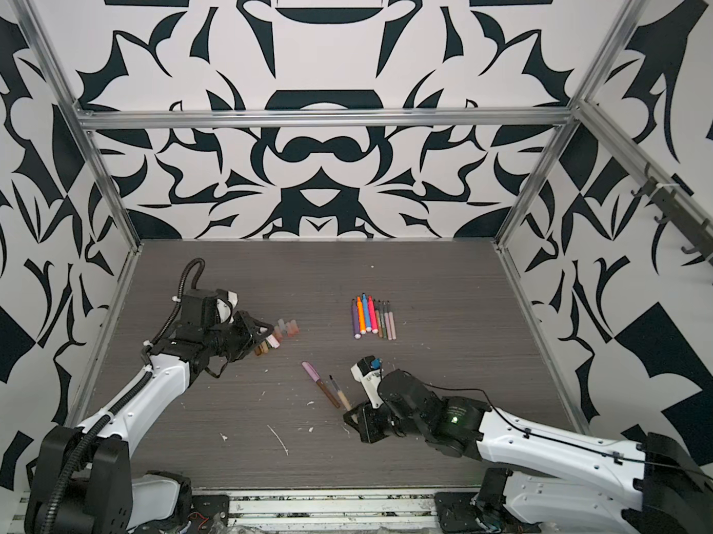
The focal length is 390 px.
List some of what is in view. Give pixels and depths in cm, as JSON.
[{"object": "orange highlighter pen", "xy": [361, 324], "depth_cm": 102.2}, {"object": "blue highlighter pen", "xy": [367, 326], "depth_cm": 102.1}, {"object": "pink highlighter pen", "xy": [373, 326], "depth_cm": 101.9}, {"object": "aluminium front rail", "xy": [251, 515], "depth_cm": 76.4}]
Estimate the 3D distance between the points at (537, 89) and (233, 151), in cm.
75.5
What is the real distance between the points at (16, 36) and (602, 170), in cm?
128.0
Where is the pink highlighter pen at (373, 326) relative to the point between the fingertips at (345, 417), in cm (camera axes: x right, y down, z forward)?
10.0, -15.8, 23.1
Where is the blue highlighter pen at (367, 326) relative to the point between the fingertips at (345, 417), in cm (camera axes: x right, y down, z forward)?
8.4, -15.6, 23.3
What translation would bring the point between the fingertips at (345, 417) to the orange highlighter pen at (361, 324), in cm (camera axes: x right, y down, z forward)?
6.9, -16.1, 23.4
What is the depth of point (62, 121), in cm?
92.6
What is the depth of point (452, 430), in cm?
56.8
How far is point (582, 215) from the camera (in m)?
0.929
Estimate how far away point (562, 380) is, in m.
0.983
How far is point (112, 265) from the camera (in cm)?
116.3
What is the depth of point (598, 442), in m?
0.477
